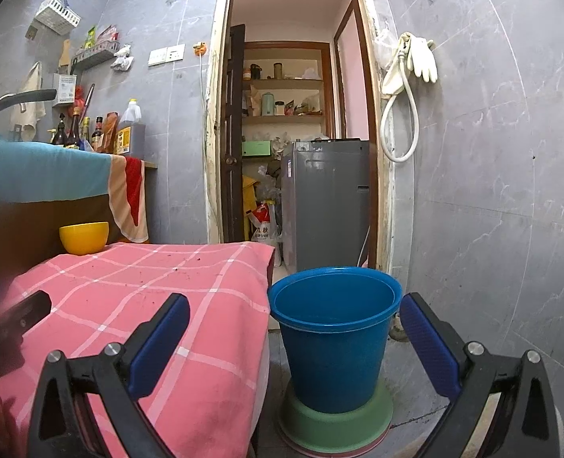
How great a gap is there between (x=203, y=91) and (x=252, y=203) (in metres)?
1.094

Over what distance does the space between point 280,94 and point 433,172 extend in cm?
181.0

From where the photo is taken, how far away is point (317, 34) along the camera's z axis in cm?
187.0

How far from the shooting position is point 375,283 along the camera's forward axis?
0.513 metres

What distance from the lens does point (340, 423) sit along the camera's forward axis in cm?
40.2

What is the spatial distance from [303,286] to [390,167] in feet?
2.158

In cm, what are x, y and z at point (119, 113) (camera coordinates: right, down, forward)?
(-72.2, -50.2, 82.0)

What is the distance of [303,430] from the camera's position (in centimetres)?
42.9

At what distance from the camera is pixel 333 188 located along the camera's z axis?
130.8 centimetres

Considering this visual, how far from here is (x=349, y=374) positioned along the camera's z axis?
378 millimetres

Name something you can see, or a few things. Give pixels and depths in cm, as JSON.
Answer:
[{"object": "hose", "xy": [414, 113], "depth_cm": 75.3}, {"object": "blue bucket", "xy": [333, 336], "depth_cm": 34.7}, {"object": "upturned green basin", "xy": [336, 428], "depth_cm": 40.2}]

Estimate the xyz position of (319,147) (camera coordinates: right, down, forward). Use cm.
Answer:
(19.8, -44.3, 126.3)

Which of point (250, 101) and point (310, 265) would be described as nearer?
point (310, 265)

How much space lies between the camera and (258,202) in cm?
196.6

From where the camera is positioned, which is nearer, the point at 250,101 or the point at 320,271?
the point at 320,271

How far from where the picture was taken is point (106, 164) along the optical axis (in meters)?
0.532

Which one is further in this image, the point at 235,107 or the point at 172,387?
the point at 235,107

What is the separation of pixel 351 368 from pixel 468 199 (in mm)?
608
